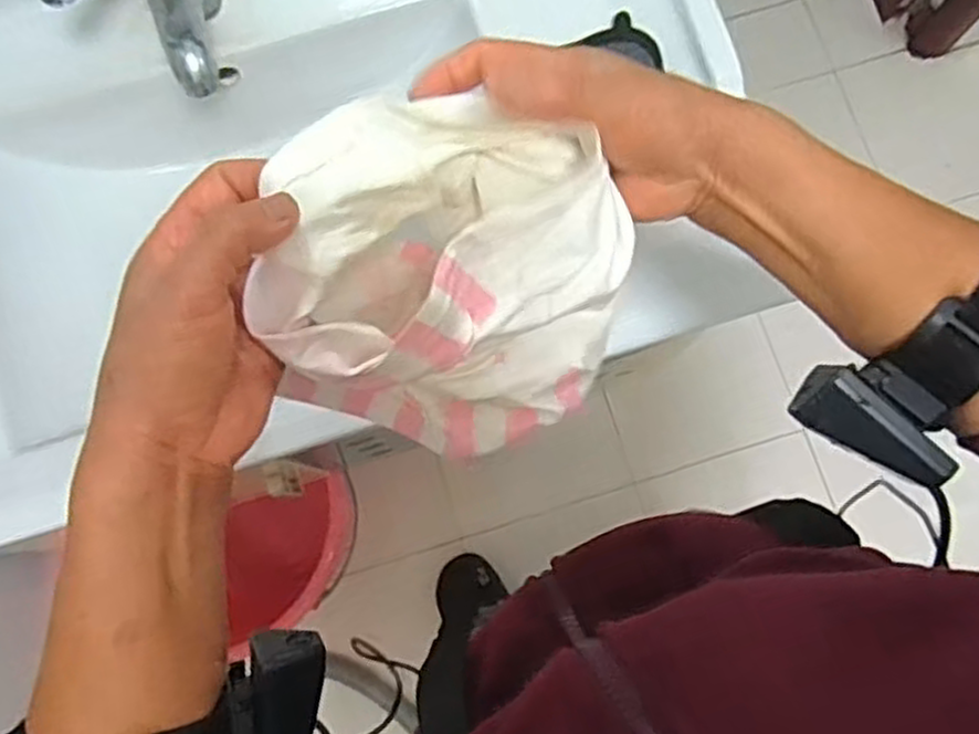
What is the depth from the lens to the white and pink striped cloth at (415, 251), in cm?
36.3
